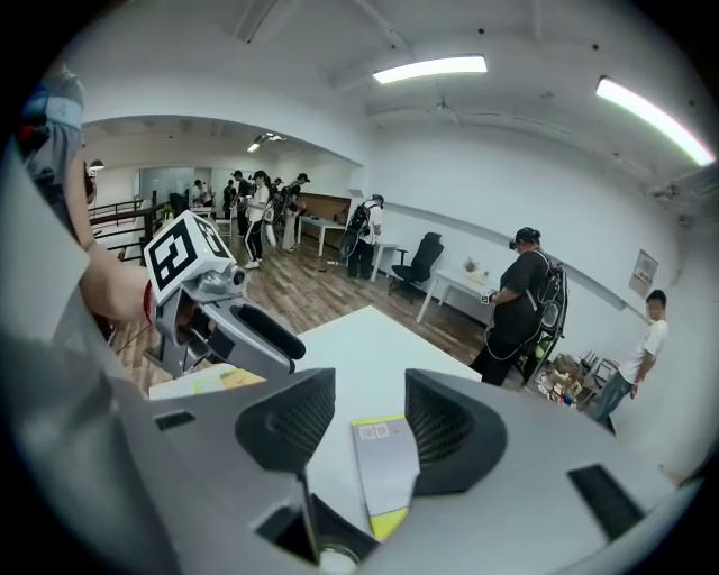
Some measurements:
1. Which of these two is further from the camera: the surface at <270, 372>, the surface at <462, 220>?
A) the surface at <462, 220>
B) the surface at <270, 372>
A) the surface at <462, 220>
2. Could you work out the distance between the surface at <400, 285> and the surface at <462, 220>?
A) 1.58 m
B) 3.37 m
A) 1.58 m
3. I need to know if the surface at <462, 182> is closer than 4 m to the camera.
A) Yes
B) No
A) Yes
4. What's the depth to the surface at <338, 377>?
A) 0.22 m
B) 0.96 m
C) 0.46 m
D) 2.00 m
C) 0.46 m
5. Is distance camera to the surface at <400, 285> smaller than 6 m?
A) Yes
B) No
A) Yes
